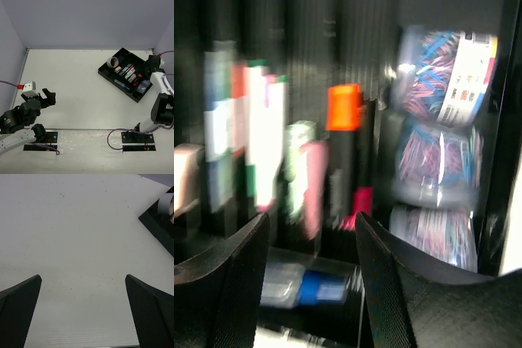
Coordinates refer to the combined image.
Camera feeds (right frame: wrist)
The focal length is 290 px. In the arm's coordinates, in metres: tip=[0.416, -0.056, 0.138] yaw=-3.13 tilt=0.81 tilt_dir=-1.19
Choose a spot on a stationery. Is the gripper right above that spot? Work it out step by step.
Stationery: pixel (264, 146)
Where the gripper would land: (357, 184)
Gap right in the image: about -0.093 m
Gap up in the image: about 0.031 m
Image right, in the arm's axes = (cos(yaw), sin(yaw)) = (cos(-3.13), sin(-3.13)) = (-1.000, -0.012)
Image up, in the arm's axes = (-sin(yaw), cos(yaw)) = (0.012, -1.000)
Move = gap right * image right + gap up * image up = -0.093 * (-1.000, -0.012) + 0.031 * (0.012, -1.000) = (0.093, -0.030) m
Goal = tip + move = (0.416, -0.056) + (0.093, -0.030) = (0.509, -0.086) m
Length of the move = sqrt(0.093^2 + (-0.030)^2) = 0.098 m
Lined up (within 0.02 m)? 0.098 >= 0.02, so no
